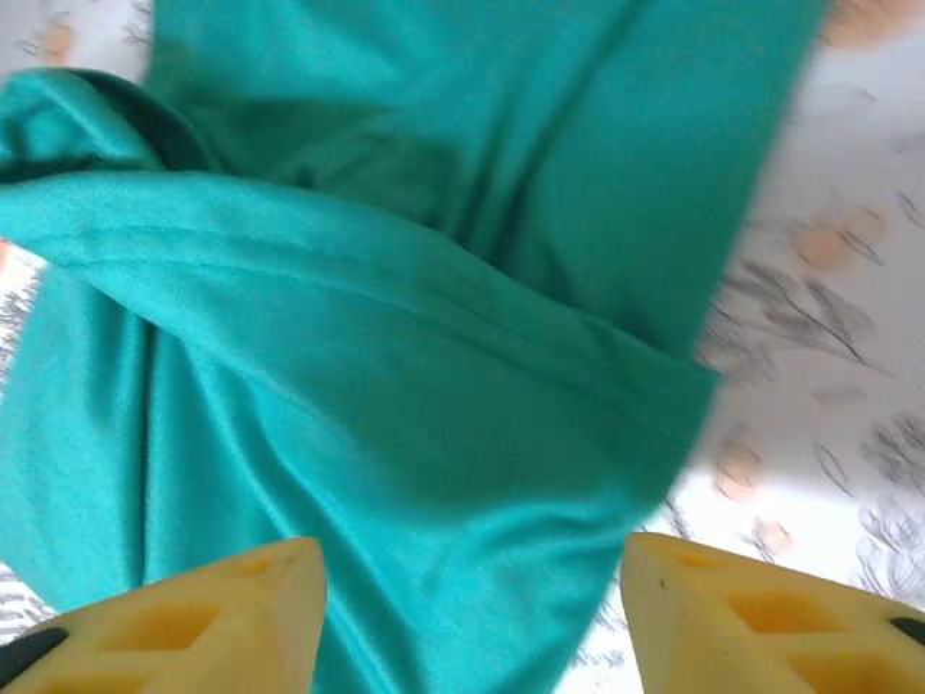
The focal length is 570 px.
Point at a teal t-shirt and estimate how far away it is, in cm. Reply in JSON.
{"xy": [386, 256], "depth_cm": 12.2}
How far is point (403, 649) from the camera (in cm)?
14.5
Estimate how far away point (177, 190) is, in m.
0.113
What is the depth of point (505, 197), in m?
0.149
